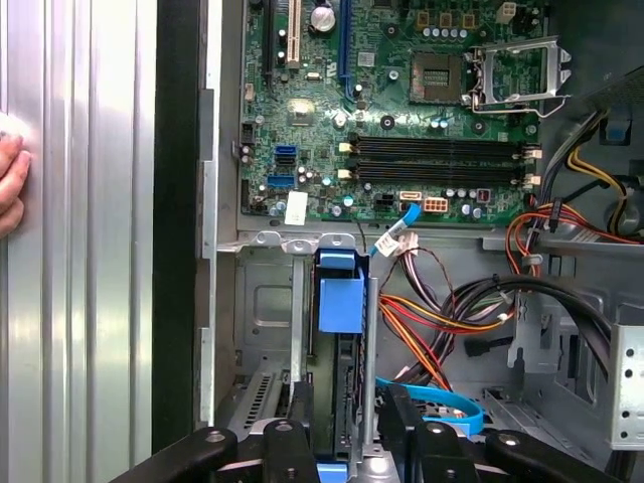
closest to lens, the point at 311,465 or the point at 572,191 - The point at 311,465
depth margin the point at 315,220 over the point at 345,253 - 14.1 cm
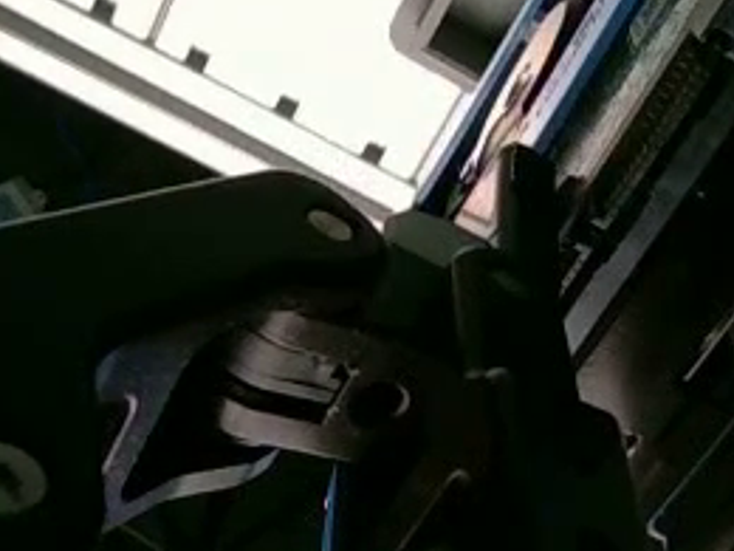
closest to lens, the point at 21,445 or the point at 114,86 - The point at 21,445
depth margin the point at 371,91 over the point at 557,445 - 36.9 cm
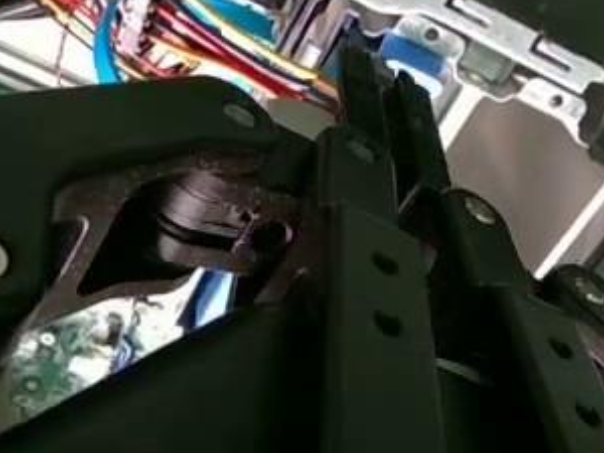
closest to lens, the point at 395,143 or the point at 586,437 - The point at 586,437
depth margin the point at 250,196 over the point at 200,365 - 3.5 cm
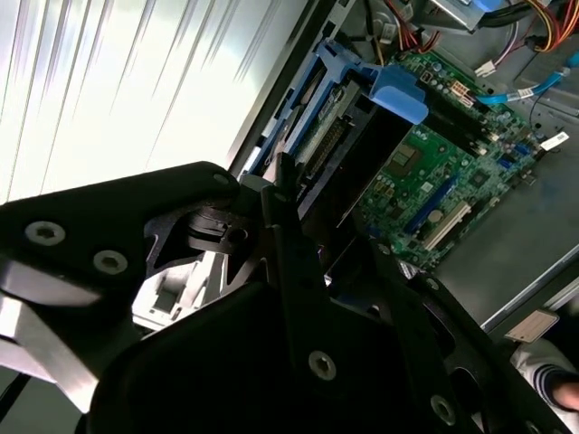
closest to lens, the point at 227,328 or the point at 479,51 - The point at 227,328
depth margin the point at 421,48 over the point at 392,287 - 27.1 cm
